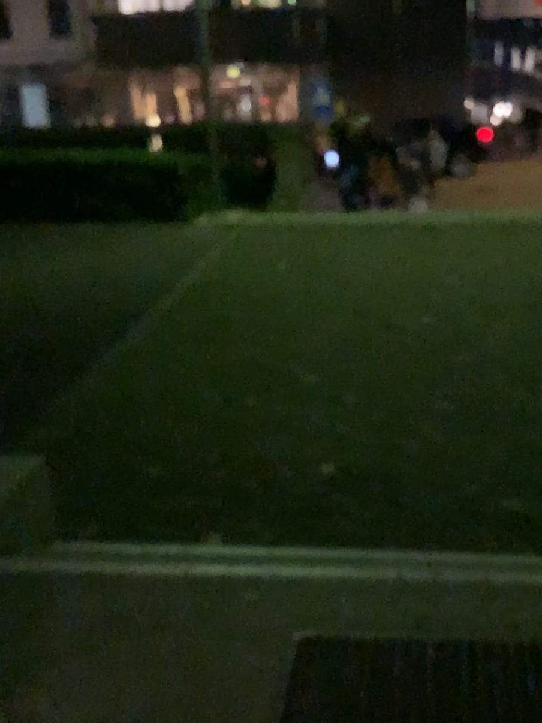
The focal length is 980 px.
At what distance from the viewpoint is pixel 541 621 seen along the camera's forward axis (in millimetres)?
2517

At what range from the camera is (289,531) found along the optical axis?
3.96 meters

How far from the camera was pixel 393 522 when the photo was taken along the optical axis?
4013 millimetres

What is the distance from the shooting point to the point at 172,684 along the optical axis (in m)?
2.38

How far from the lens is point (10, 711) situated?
7.60ft

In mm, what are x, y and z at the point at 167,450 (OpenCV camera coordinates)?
(-505, 438, 4810)

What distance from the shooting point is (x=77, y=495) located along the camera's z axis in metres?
4.37

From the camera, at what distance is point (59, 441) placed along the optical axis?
4.98 meters

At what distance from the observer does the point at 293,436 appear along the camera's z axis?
4.92m

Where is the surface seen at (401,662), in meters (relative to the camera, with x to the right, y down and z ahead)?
(0.32, 0.75, 2.38)

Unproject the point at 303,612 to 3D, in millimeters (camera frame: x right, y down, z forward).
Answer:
(86, 692, 2659)

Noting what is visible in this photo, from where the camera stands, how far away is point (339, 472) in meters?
4.50
